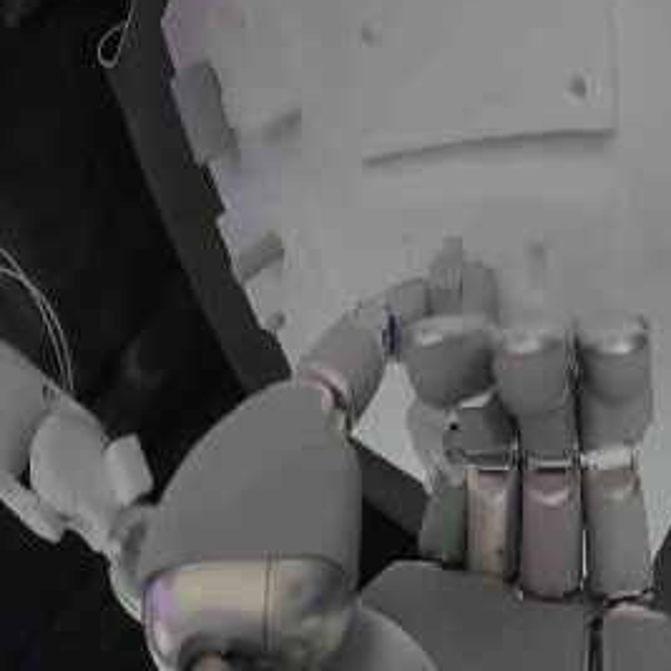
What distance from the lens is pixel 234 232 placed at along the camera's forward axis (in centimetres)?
30.9

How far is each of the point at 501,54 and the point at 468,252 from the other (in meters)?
0.063

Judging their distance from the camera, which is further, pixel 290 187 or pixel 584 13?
pixel 290 187

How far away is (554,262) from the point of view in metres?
0.104

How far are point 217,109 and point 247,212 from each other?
2.85 inches

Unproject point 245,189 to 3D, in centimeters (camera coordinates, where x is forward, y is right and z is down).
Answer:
(27.2, -7.5, -9.4)

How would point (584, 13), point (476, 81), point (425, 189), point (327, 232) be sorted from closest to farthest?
point (584, 13) → point (476, 81) → point (425, 189) → point (327, 232)

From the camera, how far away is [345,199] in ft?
0.605

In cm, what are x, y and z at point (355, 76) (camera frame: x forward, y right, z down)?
(13.6, 0.5, -9.0)

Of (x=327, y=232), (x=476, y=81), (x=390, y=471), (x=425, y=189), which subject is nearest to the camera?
(x=476, y=81)

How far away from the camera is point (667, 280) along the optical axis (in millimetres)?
78

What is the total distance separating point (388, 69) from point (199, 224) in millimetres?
373

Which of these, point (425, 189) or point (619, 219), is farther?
point (425, 189)

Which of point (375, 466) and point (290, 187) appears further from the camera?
point (375, 466)

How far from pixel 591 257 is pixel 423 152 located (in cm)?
7.5

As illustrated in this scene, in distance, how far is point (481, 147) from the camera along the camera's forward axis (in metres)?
0.113

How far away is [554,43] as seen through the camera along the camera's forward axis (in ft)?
0.238

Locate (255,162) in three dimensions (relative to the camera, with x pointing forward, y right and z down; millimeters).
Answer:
(240, -60, -100)

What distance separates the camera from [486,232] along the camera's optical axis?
4.77 inches

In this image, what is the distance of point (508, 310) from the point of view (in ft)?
0.421

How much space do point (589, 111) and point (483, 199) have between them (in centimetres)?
4.7

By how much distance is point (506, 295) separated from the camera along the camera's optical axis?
0.126 meters
